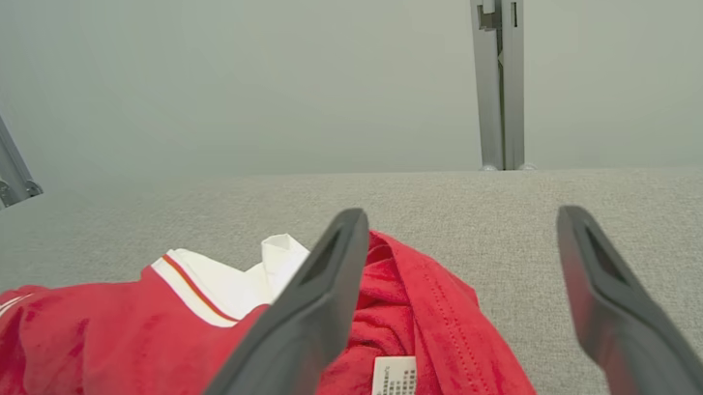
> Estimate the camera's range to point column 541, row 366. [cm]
25.2 cm
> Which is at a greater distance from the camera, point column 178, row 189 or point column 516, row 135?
Point column 516, row 135
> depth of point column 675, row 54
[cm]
60.8 cm
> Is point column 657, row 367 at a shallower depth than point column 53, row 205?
Yep
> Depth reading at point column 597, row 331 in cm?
7.8 cm
